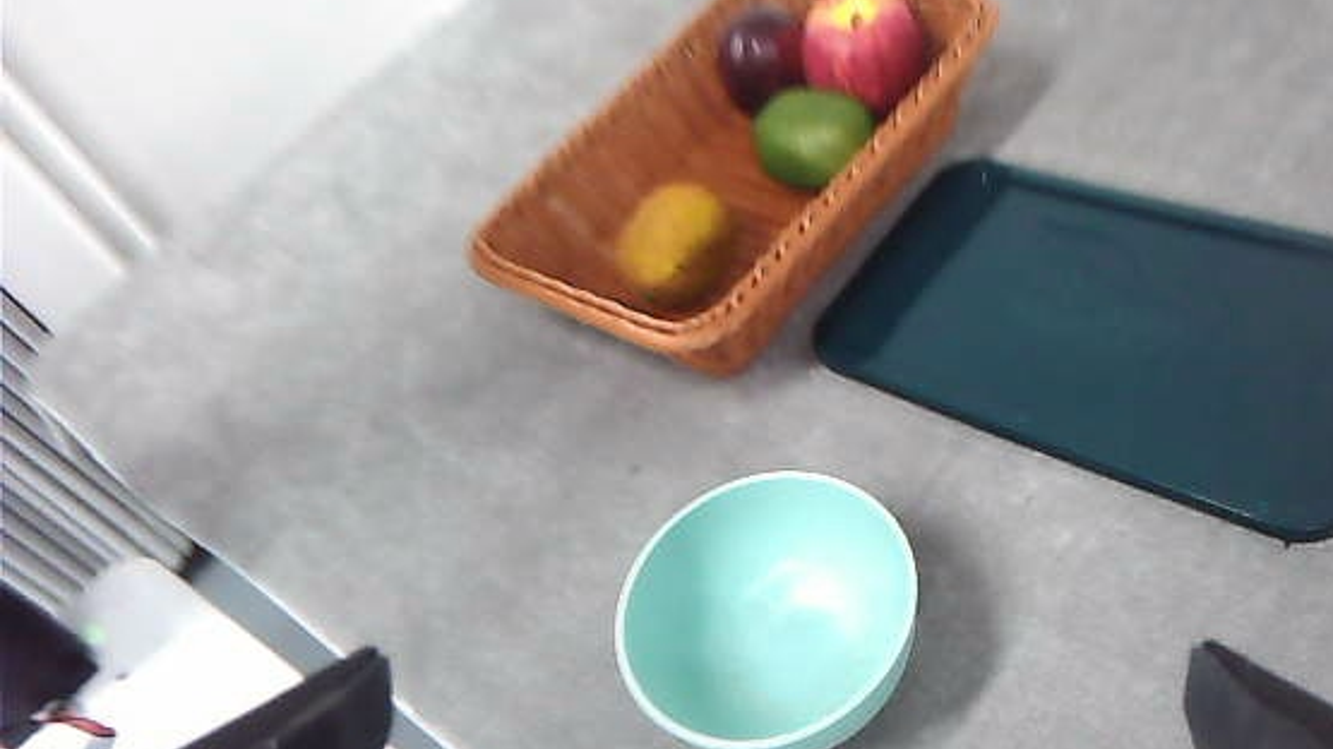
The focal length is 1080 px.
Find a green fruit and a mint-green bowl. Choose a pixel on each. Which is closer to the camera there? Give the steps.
Green fruit: at (815, 135), depth ≈ 59.0 cm
Mint-green bowl: at (769, 615), depth ≈ 46.0 cm
Comparison: 46.0 < 59.0
Closer: mint-green bowl
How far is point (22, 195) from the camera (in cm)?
131.4
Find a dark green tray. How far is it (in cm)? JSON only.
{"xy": [1142, 339], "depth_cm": 51.2}
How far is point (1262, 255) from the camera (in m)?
0.53
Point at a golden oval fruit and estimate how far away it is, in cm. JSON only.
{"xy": [676, 238], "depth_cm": 57.0}
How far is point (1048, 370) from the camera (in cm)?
51.5
